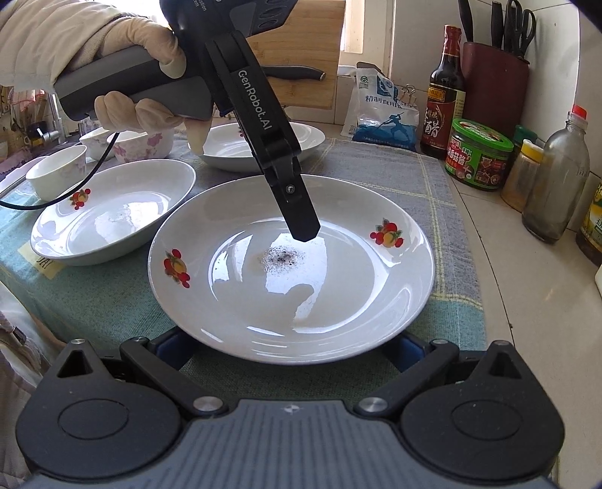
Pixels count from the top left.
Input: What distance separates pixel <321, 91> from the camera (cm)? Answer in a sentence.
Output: The z-distance from the camera to pixel <321, 91> is 43.0 cm.
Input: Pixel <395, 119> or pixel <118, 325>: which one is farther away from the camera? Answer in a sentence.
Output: In terms of distance to the camera, between pixel <395, 119> and pixel <118, 325> the larger belongs to pixel <395, 119>.
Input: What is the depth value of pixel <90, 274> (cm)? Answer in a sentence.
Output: Pixel <90, 274> has a depth from the camera of 18.6 cm.
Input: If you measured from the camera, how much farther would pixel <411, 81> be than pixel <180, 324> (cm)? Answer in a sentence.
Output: Behind pixel <180, 324>, at a greater camera distance, sits pixel <411, 81>, by 33.2 cm.
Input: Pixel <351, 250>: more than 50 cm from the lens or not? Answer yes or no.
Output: No
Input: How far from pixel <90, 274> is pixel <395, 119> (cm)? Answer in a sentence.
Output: The real-world distance between pixel <395, 119> and pixel <90, 274> is approximately 46.7 cm.
